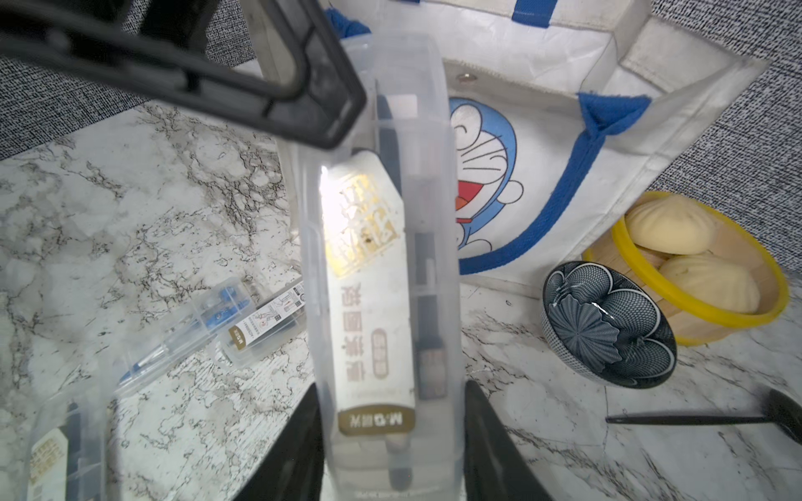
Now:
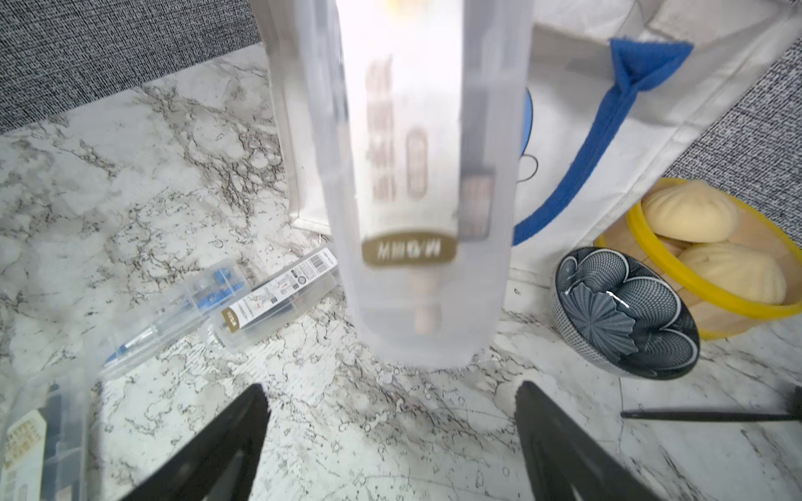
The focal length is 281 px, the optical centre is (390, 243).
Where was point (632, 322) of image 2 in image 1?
[616, 331]
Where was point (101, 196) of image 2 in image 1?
[109, 217]
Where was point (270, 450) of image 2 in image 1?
hidden
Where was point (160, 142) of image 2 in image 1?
[164, 162]
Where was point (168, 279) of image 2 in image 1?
[176, 298]
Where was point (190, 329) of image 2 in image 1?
[199, 347]
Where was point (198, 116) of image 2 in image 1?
[200, 134]
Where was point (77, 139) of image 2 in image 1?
[84, 161]
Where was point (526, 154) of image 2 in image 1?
[513, 180]
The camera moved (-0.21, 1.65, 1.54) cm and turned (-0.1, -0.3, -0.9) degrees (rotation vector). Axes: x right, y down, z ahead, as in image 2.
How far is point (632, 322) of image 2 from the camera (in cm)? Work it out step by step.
Same point in image 1: (616, 331)
Lens distortion: small
Without the rotation = (616, 331) rotated by (0.1, 0.3, 0.9) degrees = (617, 334)
Shift in x = 617 - 632 = -15 px
Pixels from centre = 617 - 390 = 227 px
Depth = (focal length * move right - pixels from centre * move ahead) / shift = (281 * (-0.21) - 227 * 1.54) / (-15) = (-59.01 - 349.58) / (-15) = -408.59 / (-15) = 27.2 cm
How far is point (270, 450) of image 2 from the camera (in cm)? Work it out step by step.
Same point in image 1: hidden, so can't triangulate
Depth by eye ≈ 21.5 cm
